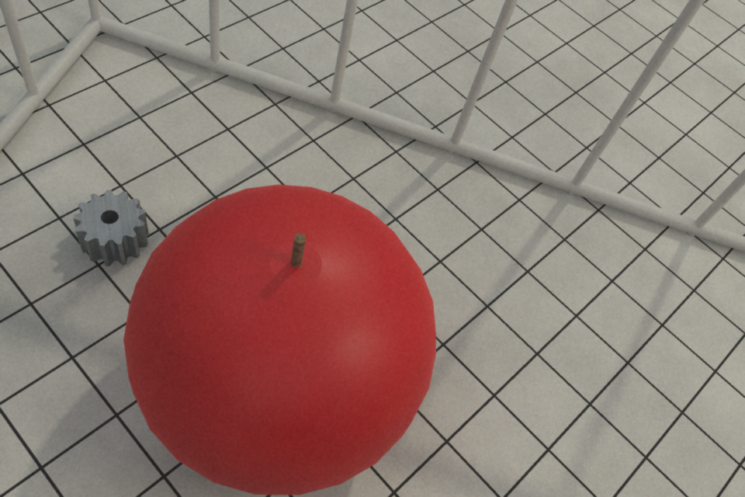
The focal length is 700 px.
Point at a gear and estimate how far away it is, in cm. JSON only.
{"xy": [111, 227], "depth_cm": 22.7}
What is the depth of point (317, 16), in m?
0.320
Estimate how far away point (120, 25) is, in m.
0.286
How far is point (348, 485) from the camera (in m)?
0.208
